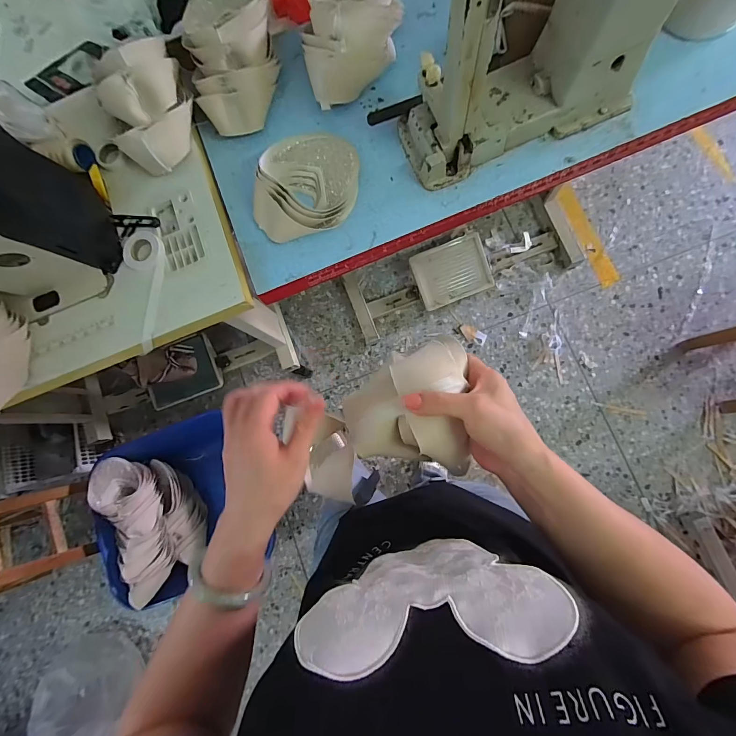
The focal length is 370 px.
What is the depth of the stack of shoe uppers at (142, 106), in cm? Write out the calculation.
Edge pixels: (126, 42), (171, 171)
True size: about 24.0 cm
Apparent size = sqrt((171 - 126)^2 + (171 - 42)^2) = 137 px
Distance from the camera = focal length * true size / apparent size = 370 * 24.0 / 137 = 64.8 cm
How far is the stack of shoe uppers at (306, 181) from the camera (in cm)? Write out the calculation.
Edge pixels: (305, 135), (305, 236)
True size: about 17.8 cm
Apparent size = 236 - 135 = 101 px
Distance from the camera = focal length * true size / apparent size = 370 * 17.8 / 101 = 65.2 cm
